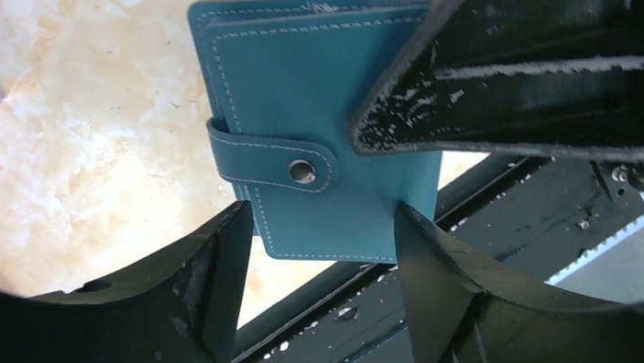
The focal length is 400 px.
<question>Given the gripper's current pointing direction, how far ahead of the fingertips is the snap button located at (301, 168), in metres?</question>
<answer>0.007 metres</answer>
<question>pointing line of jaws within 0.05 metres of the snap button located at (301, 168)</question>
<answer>yes</answer>
